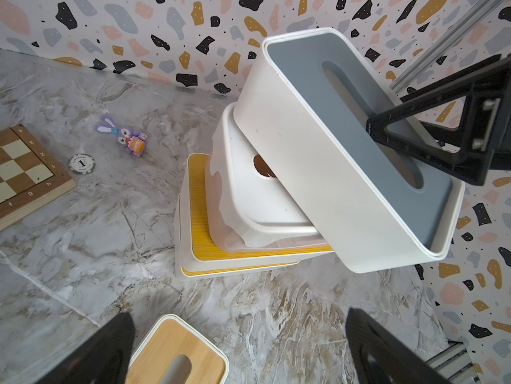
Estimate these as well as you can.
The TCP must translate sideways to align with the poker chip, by 29.4 cm to the left.
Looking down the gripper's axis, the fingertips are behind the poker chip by 32.1 cm.
